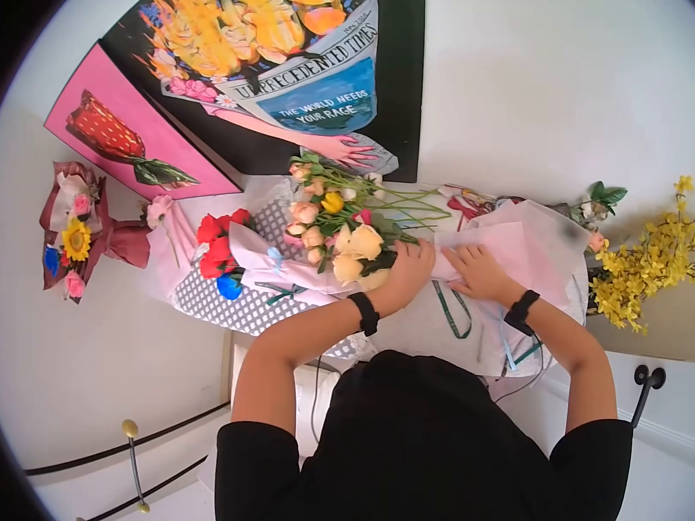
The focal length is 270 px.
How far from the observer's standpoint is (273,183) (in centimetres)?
64.6

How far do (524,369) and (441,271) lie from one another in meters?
0.289

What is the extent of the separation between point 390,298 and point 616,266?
0.524m

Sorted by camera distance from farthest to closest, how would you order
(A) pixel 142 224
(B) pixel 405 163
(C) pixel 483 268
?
(A) pixel 142 224, (B) pixel 405 163, (C) pixel 483 268

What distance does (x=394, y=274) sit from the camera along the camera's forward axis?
1.434ft

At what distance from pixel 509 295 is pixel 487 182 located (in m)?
0.254

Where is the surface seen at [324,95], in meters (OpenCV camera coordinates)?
(-0.038, -0.236, 0.330)

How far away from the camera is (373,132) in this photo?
0.404m

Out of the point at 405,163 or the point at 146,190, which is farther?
the point at 146,190

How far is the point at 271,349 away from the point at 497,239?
0.468 meters

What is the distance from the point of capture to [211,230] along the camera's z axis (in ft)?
1.578

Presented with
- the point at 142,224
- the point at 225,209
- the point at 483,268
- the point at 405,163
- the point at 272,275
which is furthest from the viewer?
the point at 142,224

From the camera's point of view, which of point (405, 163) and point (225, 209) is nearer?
point (405, 163)

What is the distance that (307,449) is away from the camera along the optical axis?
2.294 ft

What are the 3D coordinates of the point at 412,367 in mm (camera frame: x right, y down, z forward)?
(157, 265, 607)

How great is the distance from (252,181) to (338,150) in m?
0.296

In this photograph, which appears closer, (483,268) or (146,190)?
(483,268)

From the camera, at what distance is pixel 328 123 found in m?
0.398

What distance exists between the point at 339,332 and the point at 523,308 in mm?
316

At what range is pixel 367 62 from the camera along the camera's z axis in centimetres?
25.4

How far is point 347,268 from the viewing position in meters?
0.473

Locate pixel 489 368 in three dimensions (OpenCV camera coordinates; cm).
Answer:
(28.7, 22.5, 46.0)

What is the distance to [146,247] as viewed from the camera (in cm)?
71.0
